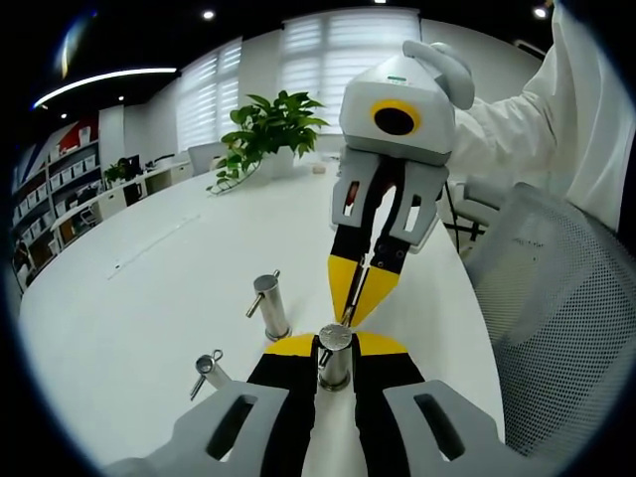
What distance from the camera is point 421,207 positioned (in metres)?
0.13

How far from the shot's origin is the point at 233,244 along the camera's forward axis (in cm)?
32.8

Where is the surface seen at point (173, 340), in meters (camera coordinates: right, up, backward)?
(-0.164, -0.101, -0.155)

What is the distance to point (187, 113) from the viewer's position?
252.5 centimetres

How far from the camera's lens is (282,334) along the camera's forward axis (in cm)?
17.5

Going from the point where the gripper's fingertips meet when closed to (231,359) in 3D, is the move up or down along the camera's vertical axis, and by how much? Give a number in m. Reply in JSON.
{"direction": "down", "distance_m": 0.046}

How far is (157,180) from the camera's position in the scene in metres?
2.28

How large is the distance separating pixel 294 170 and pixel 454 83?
3.023ft

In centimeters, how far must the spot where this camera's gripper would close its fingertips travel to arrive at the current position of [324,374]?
3.8

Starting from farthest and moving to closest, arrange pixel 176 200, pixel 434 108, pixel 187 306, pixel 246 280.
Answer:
1. pixel 176 200
2. pixel 246 280
3. pixel 187 306
4. pixel 434 108

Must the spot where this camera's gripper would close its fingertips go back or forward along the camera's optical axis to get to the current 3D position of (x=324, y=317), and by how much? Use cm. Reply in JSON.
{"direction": "forward", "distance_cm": 9.0}

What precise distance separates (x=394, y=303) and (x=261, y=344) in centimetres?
14.6

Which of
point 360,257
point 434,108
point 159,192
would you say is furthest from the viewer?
point 159,192

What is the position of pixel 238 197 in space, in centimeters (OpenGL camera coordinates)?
(-27.6, 13.4, -57.2)

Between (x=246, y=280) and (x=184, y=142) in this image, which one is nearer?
(x=246, y=280)

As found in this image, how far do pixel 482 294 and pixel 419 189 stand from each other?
20.9 cm

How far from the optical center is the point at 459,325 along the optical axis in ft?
0.61

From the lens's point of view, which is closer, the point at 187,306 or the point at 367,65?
the point at 187,306

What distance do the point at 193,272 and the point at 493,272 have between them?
0.42 metres

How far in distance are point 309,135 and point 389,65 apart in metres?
0.79

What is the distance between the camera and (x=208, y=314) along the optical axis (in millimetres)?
195

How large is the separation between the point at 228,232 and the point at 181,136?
397.5 centimetres

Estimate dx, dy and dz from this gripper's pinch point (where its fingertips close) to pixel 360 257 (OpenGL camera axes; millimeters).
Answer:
(15, 48, -24)

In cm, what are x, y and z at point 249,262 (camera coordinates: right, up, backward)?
(-11.7, -2.9, -28.5)

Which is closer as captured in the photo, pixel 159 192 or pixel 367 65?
pixel 159 192

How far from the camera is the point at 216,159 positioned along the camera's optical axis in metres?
1.33

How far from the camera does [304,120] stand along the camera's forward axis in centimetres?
66.1
